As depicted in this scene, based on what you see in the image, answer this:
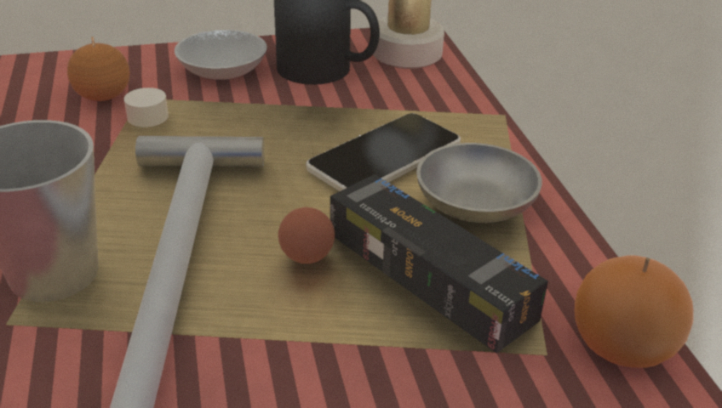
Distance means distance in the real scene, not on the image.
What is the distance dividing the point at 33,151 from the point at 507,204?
37.4cm

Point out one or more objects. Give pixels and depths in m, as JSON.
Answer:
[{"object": "ball", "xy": [306, 235], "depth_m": 0.595}, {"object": "cylinder", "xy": [146, 107], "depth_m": 0.774}]

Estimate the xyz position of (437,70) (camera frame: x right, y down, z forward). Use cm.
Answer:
(8.4, -14.8, 90.0)

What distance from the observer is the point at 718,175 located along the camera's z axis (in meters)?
2.341

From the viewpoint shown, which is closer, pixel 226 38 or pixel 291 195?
pixel 291 195

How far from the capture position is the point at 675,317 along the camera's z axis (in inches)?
19.80

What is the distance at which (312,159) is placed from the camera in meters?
0.729

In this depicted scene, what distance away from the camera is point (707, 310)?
1873 mm

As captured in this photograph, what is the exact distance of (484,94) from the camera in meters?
0.855

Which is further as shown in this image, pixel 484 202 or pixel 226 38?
pixel 226 38

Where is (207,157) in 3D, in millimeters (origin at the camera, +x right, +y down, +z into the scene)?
(-133, -40, 703)

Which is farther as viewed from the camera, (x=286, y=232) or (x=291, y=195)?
(x=291, y=195)

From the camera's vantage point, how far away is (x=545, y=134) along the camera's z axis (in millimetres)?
2511

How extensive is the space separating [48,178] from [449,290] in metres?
0.305

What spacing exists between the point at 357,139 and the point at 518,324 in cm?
27.3

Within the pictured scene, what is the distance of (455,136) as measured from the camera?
0.767 metres

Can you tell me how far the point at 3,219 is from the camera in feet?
1.729

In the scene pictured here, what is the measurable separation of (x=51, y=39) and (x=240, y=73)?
7.964 ft
